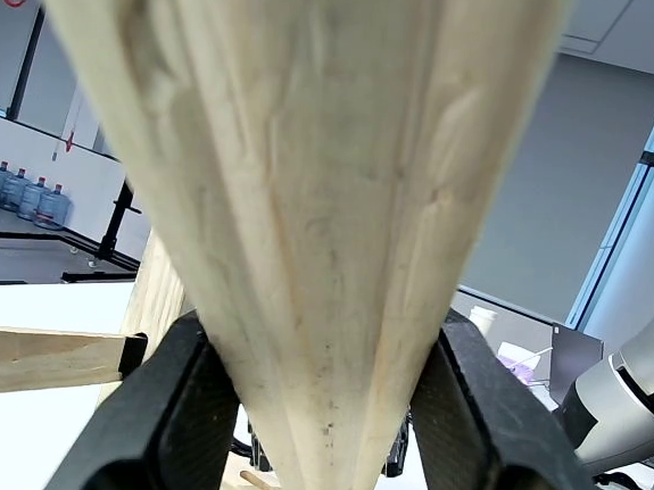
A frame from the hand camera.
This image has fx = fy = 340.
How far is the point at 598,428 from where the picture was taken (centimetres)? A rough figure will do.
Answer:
roughly 26 cm
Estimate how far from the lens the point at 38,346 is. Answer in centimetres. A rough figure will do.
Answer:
roughly 15 cm
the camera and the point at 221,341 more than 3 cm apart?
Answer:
yes
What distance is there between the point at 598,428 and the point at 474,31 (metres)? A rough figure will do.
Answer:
roughly 0.34 m
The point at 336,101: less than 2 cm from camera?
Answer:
no
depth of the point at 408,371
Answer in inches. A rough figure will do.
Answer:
roughly 3 in
